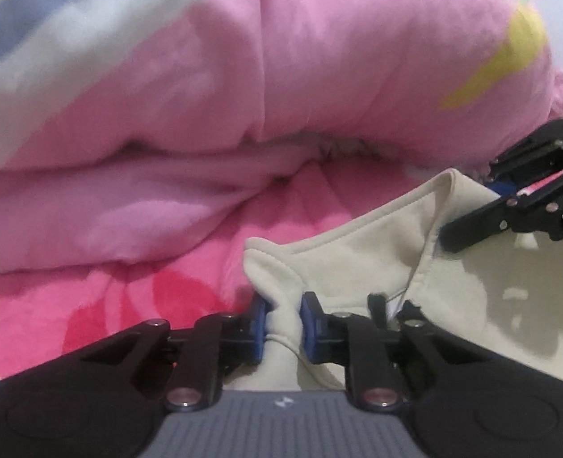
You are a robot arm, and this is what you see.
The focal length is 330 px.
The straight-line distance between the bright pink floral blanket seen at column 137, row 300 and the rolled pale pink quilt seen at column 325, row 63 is 7 in.
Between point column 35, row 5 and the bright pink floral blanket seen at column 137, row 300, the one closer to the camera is point column 35, row 5.
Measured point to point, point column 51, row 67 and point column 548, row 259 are 12 in apart.
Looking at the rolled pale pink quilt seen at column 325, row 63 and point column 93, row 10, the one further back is the rolled pale pink quilt seen at column 325, row 63.
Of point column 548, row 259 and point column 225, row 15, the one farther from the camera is point column 548, row 259.
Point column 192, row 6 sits 5 in from the camera.
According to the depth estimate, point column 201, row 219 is 8 in from the camera.
